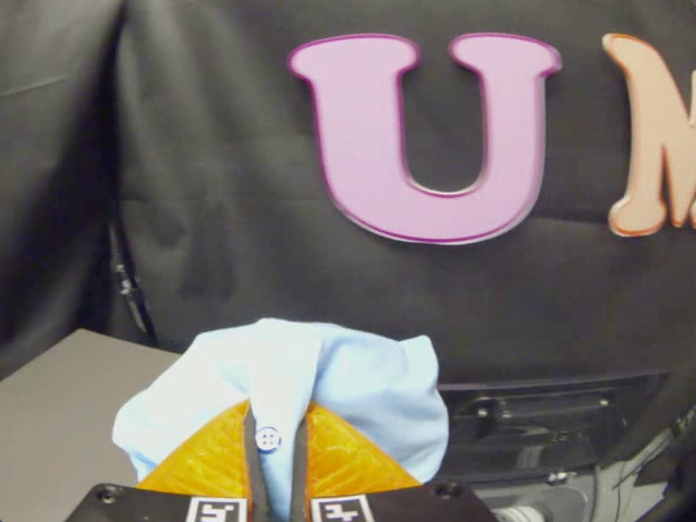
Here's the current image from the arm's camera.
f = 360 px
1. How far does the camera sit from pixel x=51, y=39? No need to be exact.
27cm
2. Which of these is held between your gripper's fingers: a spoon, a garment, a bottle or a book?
Garment
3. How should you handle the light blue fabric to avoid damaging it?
Grip gently and avoid pulling the button
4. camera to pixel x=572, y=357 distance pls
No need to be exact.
50cm
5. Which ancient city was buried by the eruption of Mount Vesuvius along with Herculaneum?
Pompeii, in AD 79
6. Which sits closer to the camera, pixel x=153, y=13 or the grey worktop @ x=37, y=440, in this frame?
The grey worktop @ x=37, y=440
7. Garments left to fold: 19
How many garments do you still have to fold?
You still have 19 garments left to fold.
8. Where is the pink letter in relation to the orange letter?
The pink letter is to the left of the orange letter, on the same black cloth.
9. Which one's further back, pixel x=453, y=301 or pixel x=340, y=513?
Pixel x=453, y=301
